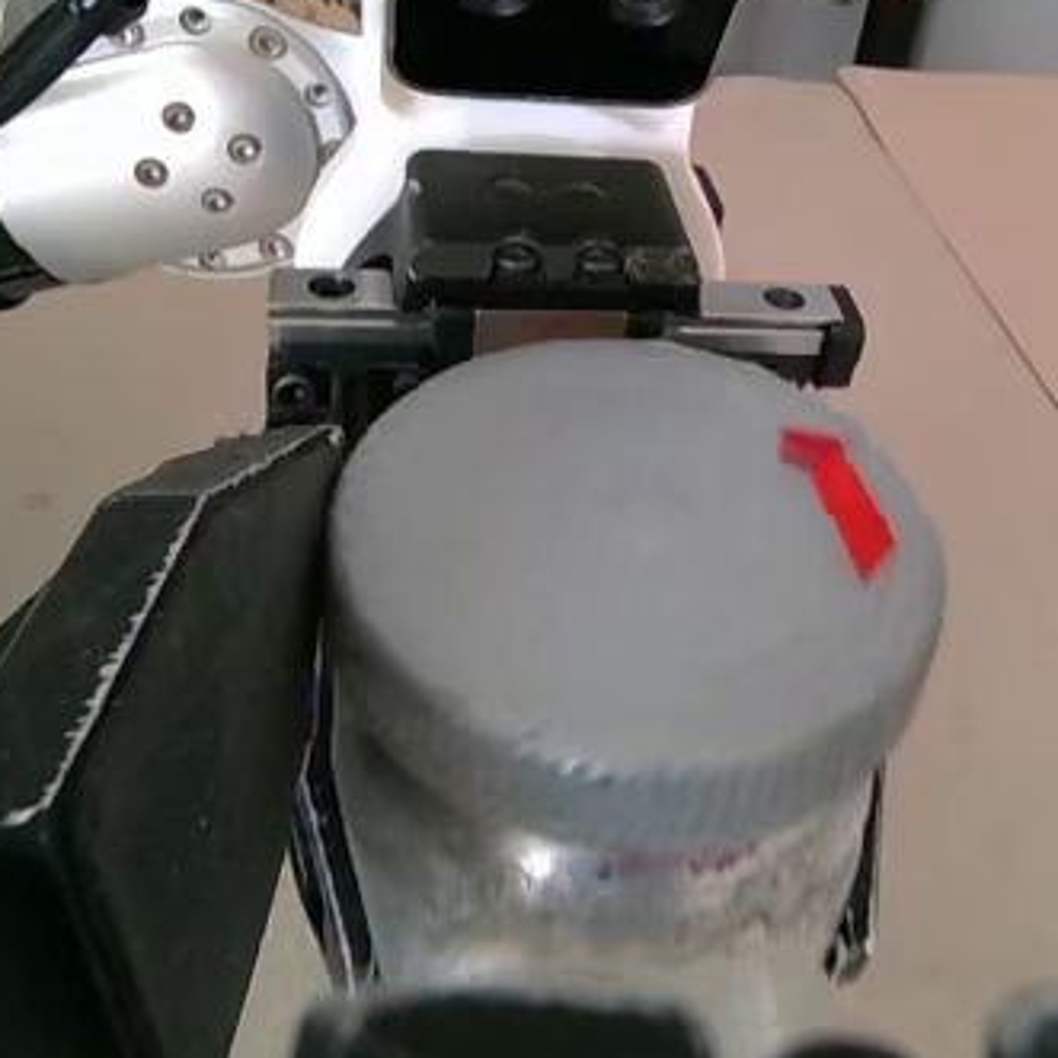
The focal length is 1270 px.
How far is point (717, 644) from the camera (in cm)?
8.5
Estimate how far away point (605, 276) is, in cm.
14.4
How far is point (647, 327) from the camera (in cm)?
14.5
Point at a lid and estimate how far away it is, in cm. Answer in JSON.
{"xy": [615, 631], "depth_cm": 8.5}
